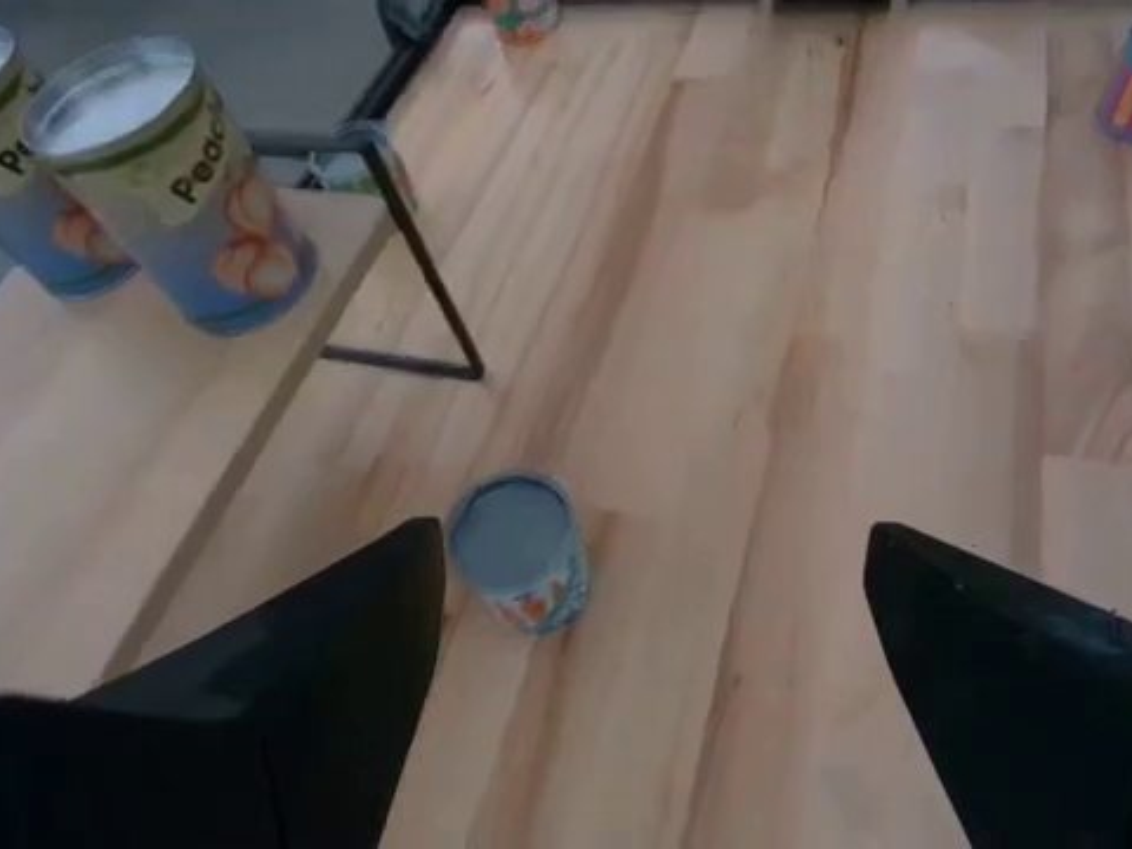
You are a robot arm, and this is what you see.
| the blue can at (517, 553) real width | 0.057 metres |
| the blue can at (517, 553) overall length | 0.080 metres |
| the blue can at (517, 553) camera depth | 0.359 metres |
